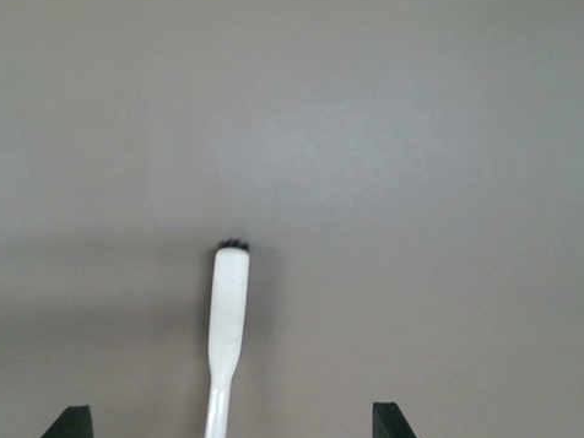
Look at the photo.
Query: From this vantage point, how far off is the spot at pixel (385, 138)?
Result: 58.7 cm.
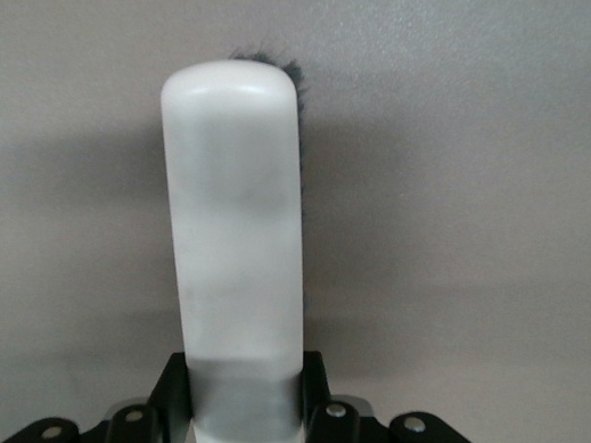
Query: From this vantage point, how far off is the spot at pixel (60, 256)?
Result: 18.1 cm.
